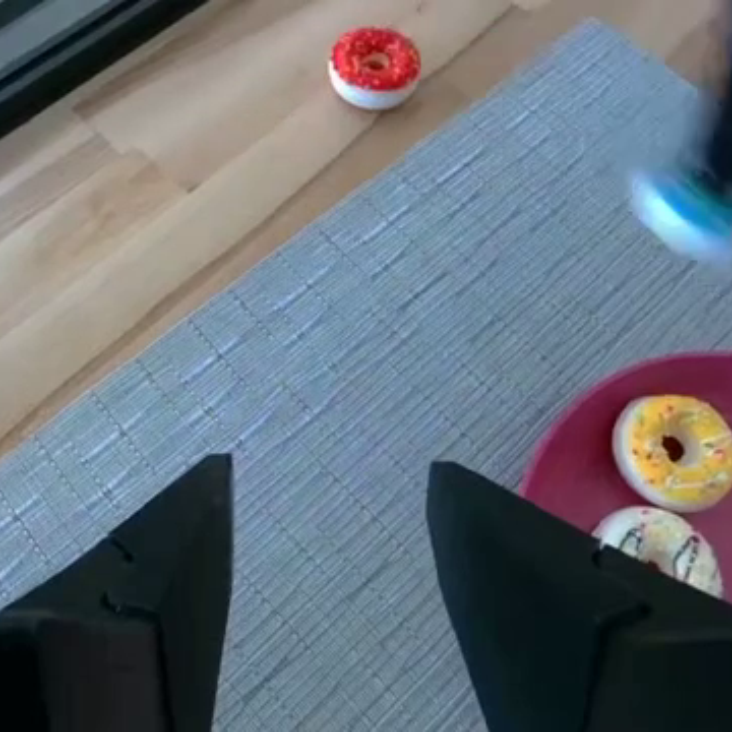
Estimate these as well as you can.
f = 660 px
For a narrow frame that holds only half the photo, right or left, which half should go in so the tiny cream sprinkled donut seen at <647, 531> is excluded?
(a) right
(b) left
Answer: (b)
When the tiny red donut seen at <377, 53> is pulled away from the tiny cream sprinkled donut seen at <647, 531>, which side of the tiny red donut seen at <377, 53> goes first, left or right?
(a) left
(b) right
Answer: (a)
